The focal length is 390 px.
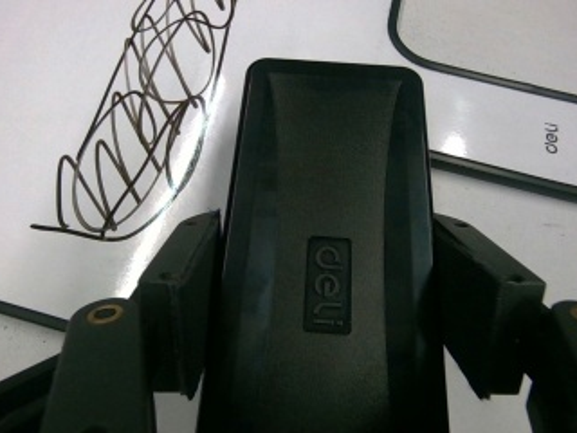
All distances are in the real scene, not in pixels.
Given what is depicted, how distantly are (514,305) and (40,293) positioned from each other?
0.389 feet

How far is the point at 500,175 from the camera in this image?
0.13 metres

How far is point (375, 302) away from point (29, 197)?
0.367 feet

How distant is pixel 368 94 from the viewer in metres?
0.09

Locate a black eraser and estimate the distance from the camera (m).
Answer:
[323, 262], 0.077 m

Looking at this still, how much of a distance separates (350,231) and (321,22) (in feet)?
0.35

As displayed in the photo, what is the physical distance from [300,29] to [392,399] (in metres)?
0.13

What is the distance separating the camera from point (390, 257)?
7.8 centimetres

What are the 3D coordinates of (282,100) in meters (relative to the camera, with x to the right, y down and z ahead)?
(-0.001, -0.027, 0.092)

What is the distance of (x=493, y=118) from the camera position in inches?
5.42

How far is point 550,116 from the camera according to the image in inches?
5.45

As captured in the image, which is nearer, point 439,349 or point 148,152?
point 439,349

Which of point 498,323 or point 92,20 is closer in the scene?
point 498,323

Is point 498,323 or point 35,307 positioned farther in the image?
point 35,307

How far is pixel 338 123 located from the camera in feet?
0.29

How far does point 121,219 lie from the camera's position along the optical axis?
0.394 feet

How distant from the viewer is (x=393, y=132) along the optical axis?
3.51 inches

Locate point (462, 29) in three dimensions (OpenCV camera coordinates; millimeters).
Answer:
(70, -75, 157)
